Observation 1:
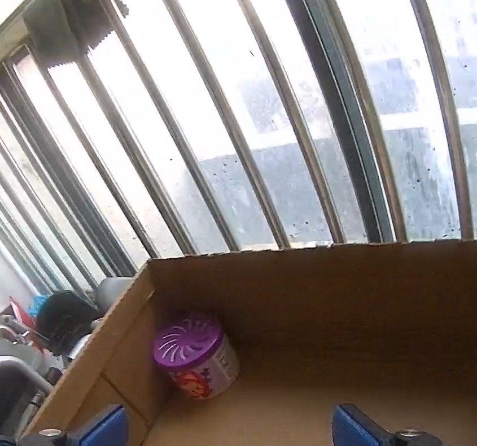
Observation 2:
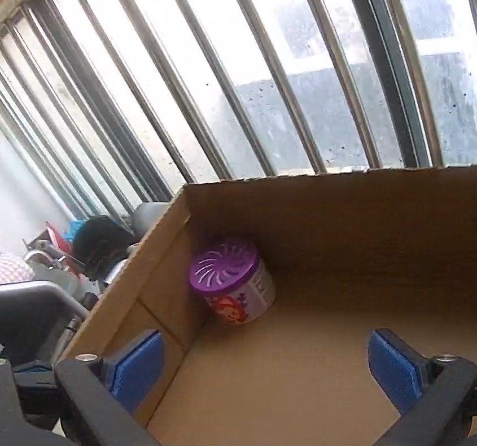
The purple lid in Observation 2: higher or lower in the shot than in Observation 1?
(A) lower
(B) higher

B

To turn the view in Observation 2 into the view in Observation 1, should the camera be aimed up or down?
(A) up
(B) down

A

